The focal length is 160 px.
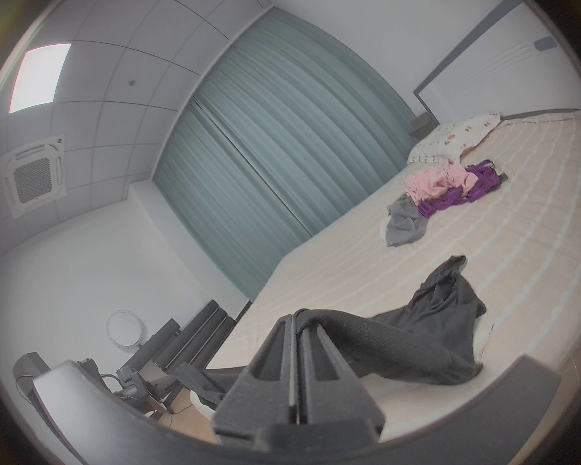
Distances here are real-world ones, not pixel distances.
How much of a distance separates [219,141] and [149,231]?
1.835m

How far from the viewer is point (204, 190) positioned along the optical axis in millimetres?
2137

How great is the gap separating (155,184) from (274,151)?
2.403m

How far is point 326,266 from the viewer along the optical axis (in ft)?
2.613

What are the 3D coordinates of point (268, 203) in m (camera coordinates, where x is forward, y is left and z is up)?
(1.920, 0.256, 0.342)

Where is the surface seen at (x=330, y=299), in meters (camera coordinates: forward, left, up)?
(0.541, -0.139, -0.235)

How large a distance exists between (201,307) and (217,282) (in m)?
0.506

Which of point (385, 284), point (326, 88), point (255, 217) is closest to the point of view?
point (385, 284)

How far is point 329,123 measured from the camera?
1.432 m

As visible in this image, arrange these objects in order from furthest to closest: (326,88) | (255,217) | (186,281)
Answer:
(186,281) → (255,217) → (326,88)

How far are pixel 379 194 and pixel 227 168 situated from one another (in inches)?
68.17

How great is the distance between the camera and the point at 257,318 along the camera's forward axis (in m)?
0.835

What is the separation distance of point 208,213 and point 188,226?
58.5 centimetres

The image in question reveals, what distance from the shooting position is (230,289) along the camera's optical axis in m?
2.532

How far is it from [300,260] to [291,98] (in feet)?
5.355

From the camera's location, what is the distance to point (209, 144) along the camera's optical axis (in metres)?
1.866

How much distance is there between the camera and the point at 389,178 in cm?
145.6

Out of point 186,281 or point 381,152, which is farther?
point 186,281

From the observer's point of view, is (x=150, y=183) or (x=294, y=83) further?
(x=150, y=183)

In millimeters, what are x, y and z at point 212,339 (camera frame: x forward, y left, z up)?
(1870, 1067, -1459)

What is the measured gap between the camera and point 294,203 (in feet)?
6.022

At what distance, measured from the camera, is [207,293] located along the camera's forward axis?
222.4cm
